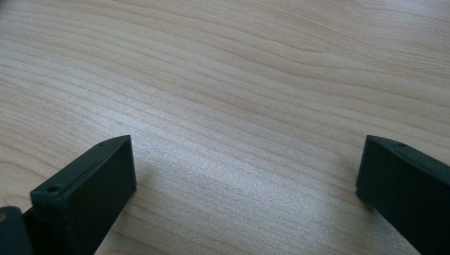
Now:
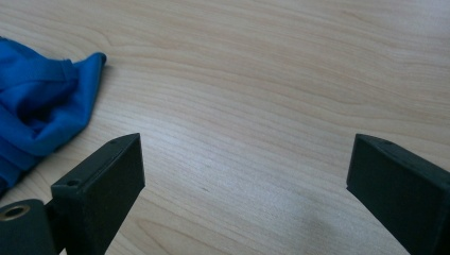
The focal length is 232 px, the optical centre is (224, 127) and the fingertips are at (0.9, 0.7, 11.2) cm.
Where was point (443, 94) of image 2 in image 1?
[414, 43]
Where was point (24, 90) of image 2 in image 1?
out of view
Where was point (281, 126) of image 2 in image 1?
[222, 75]
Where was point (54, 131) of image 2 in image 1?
out of view
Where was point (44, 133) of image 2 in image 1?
out of view
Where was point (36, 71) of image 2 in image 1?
out of view
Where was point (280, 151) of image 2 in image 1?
[218, 105]
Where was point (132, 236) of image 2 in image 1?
out of view
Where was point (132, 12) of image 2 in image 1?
out of view
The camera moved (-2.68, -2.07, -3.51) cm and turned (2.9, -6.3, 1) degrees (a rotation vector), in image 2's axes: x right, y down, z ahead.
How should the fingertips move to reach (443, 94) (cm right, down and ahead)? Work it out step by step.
In image 1: (414, 43)
Lens distortion: small
Without the rotation = (414, 43) rotated by (-2.9, 6.3, -1) degrees = (455, 44)
Parallax in y = 44 − 94 = -50 px
Pixels from centre = 44 − 127 = -83 px
Depth = (focal length × move down − pixels from centre × move ahead) / parallax = (232 × (-2.07) − (-83) × (-3.51)) / (-50) = (-480.24 − 291.33) / (-50) = -771.57 / (-50) = 15.4 cm
Right of the camera ≈ 14.7 cm
Down from the camera ≈ -2.2 cm
Offset = (right, down, depth) − fingertips = (14.7, -2.2, 15.4) − (0.9, 0.7, 11.2) = (13.8, -2.9, 4.2) cm
Between the fingers? no
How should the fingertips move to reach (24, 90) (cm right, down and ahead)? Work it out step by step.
In image 1: out of view, so can't triangulate
Estimated depth ≈ 15.1 cm
Right of the camera ≈ -13.2 cm
Down from the camera ≈ -2.4 cm
Offset = (right, down, depth) − fingertips = (-13.2, -2.4, 15.1) − (0.9, 0.7, 11.2) = (-14.1, -3.1, 3.9) cm
Between the fingers? no
